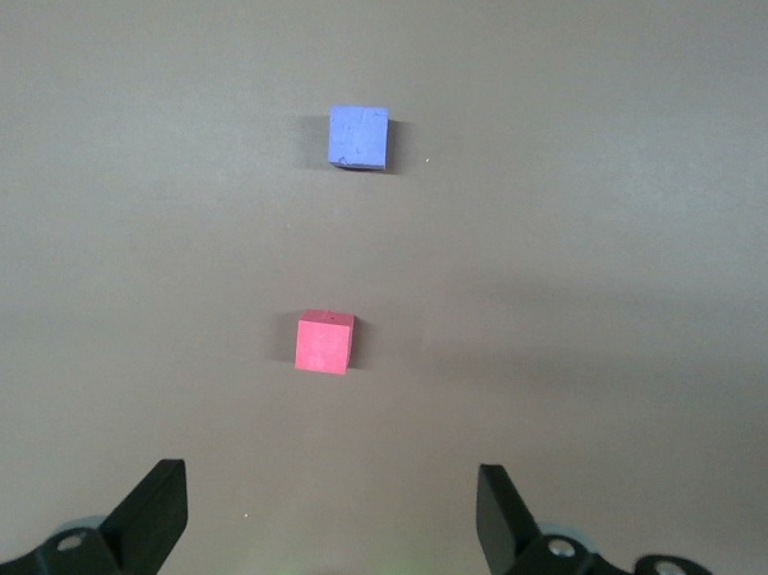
- fingertips to the pink block @ <324, 330> along approach axis: 40.3 cm
- the pink block @ <324, 330> lateral offset from the gripper axis: 3.5 cm left
- the purple block @ <357, 128> lateral offset from the gripper axis: 0.3 cm right
- the purple block @ <357, 128> along-axis distance ahead of gripper: 37.7 cm
